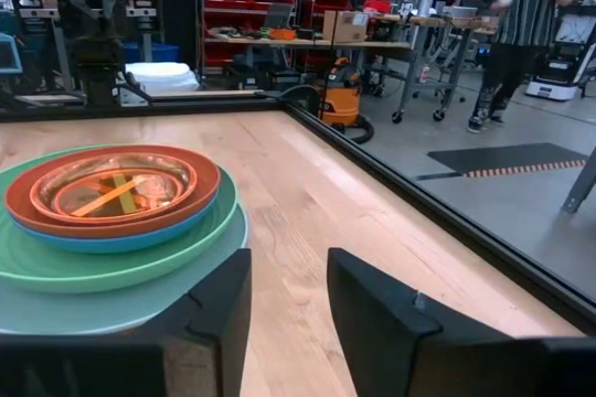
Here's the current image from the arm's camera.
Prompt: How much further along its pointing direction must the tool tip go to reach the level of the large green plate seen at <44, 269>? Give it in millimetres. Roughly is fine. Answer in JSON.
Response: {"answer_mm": 151}

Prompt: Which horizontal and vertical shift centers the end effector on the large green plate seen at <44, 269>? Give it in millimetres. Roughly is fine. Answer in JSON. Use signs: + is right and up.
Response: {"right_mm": -179, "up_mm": -96}

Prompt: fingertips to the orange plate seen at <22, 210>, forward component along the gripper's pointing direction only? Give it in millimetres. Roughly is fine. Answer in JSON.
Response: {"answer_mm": 178}

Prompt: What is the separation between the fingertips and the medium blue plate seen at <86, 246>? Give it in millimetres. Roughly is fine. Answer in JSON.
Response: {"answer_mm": 213}

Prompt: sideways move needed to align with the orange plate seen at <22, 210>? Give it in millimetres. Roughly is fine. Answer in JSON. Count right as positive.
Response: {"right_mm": -204}

